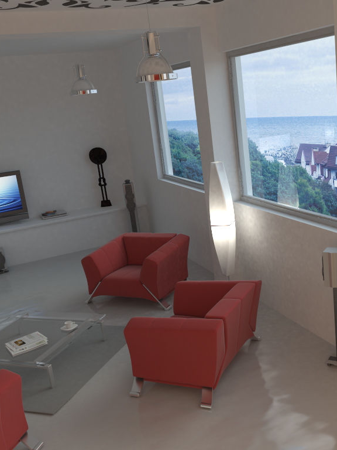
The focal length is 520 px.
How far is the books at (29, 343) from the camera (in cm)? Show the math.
Edge pixels: (8, 350), (45, 336)
Physical size ≈ 40.4 cm
Size in pixels = √((45 − 8)² + (350 − 336)²) = 40 px
Distance = focal length × physical size ÷ size in pixels = 520 × 40.4 ÷ 40 = 525.2 cm
